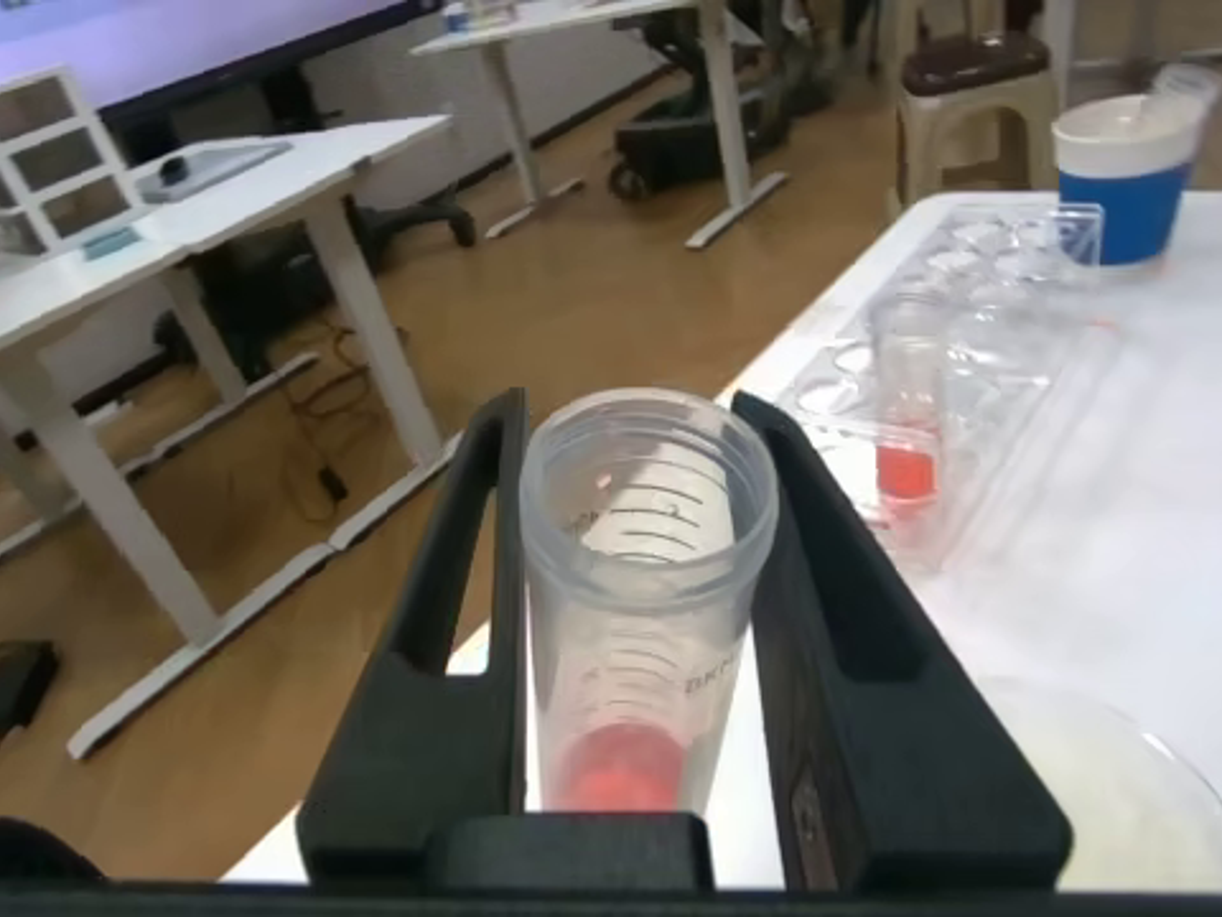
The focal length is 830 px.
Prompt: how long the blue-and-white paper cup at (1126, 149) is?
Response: About 10.5 centimetres, I think.

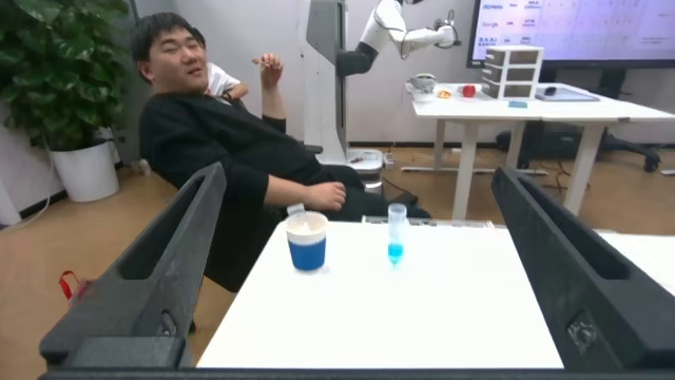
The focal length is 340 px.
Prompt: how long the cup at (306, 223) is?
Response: About 10.5 centimetres, I think.

